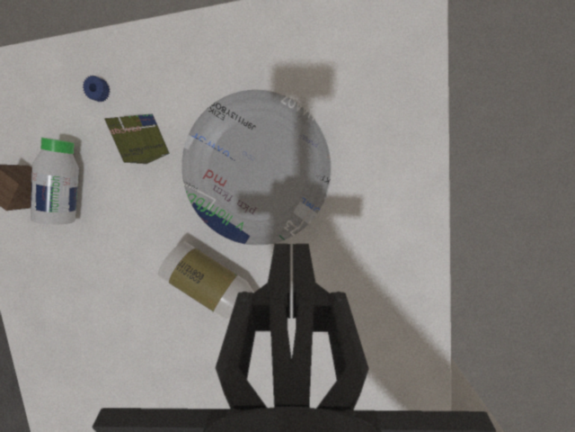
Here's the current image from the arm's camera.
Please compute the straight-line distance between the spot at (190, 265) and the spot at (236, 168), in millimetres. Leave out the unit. 121
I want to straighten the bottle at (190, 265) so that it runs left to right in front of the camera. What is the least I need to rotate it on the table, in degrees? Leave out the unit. 31
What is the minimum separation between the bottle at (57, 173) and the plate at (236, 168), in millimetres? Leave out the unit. 138
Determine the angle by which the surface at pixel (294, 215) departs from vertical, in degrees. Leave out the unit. 64
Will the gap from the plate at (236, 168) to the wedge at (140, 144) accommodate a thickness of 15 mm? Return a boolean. true
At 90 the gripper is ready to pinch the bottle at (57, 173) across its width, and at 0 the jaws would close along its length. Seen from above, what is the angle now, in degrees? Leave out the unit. 78
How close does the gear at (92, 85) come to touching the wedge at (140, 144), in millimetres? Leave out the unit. 41
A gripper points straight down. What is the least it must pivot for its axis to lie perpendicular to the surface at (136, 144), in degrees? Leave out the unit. 49
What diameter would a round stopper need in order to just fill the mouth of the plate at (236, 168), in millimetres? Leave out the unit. 168
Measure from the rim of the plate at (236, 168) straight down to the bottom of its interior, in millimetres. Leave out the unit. 14
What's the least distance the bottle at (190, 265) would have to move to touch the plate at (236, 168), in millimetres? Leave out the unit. 30
